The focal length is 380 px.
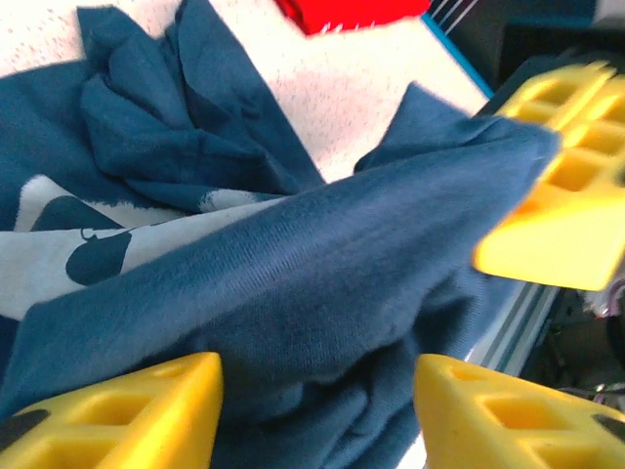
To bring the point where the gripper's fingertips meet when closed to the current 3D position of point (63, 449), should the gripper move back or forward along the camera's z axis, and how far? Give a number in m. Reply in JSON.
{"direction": "back", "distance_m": 0.035}

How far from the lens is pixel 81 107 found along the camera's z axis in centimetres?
24.1

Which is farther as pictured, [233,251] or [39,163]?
[39,163]

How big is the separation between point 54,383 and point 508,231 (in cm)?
10.7

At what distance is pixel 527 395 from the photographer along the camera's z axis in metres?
0.069

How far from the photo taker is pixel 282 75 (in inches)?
15.44

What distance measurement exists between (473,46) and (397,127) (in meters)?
0.627

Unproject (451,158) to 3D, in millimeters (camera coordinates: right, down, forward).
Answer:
(31, -17, 85)

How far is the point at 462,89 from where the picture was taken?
0.561 m

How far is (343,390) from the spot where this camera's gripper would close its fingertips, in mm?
29

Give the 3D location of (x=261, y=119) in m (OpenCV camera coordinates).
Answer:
(-0.046, -0.103, 0.342)

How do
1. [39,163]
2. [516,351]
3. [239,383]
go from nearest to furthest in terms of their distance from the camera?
[239,383] < [39,163] < [516,351]

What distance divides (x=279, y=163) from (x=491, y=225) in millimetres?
253

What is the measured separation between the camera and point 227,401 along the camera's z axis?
9.8 cm

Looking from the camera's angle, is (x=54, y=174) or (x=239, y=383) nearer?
(x=239, y=383)

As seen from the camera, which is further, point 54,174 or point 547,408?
point 54,174

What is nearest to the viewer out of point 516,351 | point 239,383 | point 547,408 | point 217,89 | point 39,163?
point 547,408

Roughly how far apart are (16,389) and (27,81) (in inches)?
10.17

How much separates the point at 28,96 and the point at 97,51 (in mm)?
54

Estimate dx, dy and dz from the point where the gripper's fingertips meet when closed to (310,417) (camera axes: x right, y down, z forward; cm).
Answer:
(-0.2, 2.0, 1.8)

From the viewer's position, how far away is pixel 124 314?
7.7 centimetres

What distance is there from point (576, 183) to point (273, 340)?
0.088 m

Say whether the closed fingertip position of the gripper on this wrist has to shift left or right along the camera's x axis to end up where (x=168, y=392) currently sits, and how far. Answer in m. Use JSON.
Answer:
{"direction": "left", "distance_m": 0.028}

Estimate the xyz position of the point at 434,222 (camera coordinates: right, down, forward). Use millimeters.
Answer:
(29, -3, 89)

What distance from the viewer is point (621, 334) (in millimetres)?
355

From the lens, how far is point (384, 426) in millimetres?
130

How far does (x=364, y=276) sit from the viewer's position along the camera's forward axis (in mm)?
93
